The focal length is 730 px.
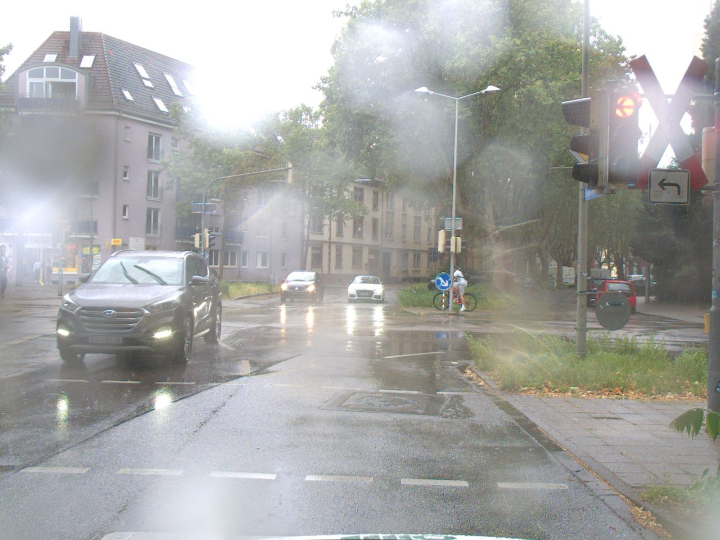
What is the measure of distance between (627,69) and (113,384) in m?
7.82

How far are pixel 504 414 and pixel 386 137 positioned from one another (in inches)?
1052

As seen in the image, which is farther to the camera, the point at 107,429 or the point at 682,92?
the point at 107,429

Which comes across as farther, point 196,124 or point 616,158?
point 196,124

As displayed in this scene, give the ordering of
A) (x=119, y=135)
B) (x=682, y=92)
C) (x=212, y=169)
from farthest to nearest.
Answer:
1. (x=212, y=169)
2. (x=119, y=135)
3. (x=682, y=92)

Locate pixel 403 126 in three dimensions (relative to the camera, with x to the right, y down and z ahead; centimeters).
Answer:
(227, -721, 3819)

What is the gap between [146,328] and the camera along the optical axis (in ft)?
34.8

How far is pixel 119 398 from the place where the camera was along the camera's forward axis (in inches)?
415

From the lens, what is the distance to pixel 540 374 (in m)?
9.71

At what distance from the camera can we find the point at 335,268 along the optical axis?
78.4 metres

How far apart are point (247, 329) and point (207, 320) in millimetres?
3679

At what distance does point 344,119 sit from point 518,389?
27.0 meters

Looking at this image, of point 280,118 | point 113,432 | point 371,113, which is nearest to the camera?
point 113,432

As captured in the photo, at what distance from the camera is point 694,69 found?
700 cm

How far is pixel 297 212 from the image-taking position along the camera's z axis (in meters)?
72.2

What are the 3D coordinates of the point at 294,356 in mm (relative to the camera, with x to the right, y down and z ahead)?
(-1087, 1364, 11989)

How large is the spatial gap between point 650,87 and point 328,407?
4518 millimetres

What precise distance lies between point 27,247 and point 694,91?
52.7 meters

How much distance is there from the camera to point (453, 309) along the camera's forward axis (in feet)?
97.7

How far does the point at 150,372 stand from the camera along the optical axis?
34.8 feet

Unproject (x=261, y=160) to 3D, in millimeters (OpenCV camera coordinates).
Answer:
(-7633, -8073, 56275)

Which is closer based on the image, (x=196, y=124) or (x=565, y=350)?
(x=565, y=350)

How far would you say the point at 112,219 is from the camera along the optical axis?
5270cm
